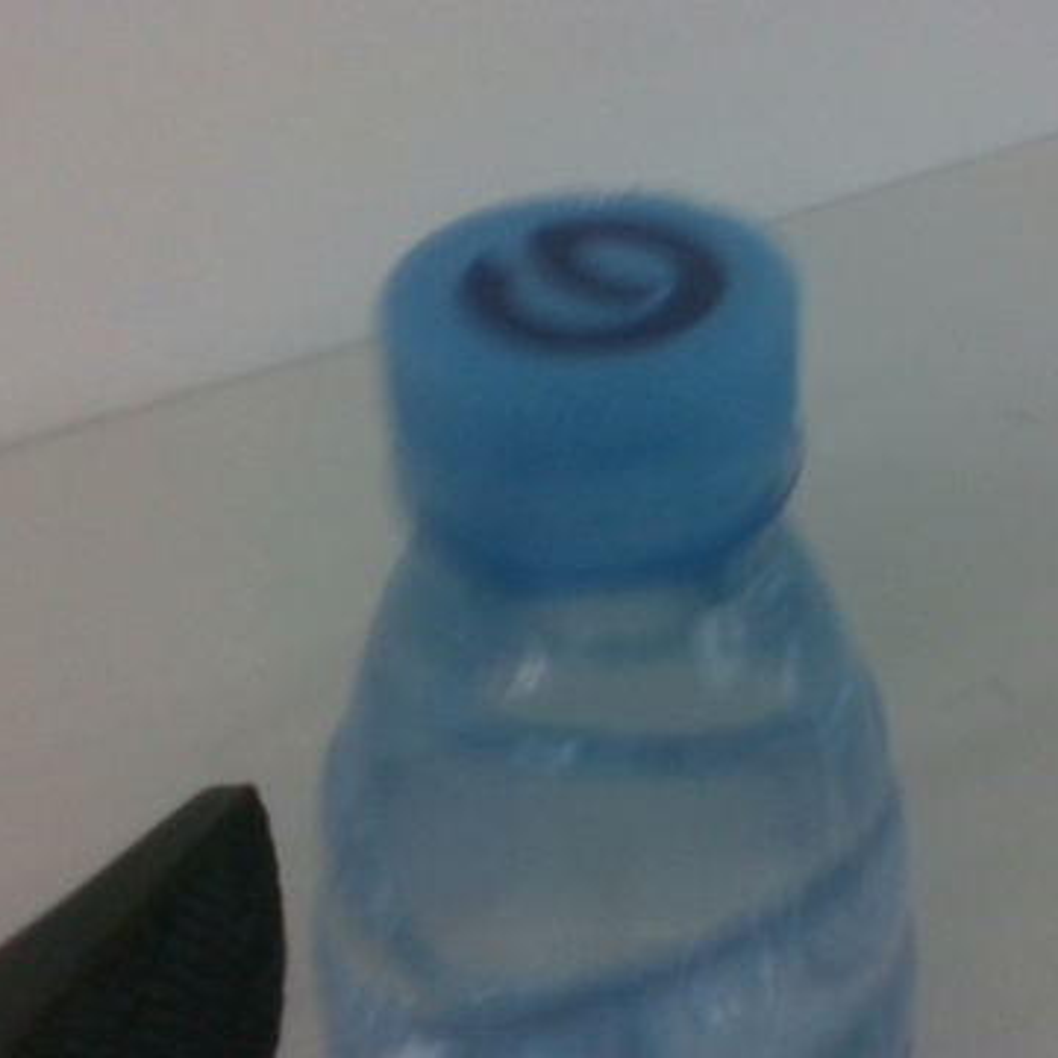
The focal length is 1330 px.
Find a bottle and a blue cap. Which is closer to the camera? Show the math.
Bottle: at (618, 886), depth ~ 25.9 cm
Blue cap: at (592, 312), depth ~ 43.3 cm
Depths: 25.9 < 43.3
Closer to the camera: bottle
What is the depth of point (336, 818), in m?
0.274
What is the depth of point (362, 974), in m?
0.246
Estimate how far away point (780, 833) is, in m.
0.267
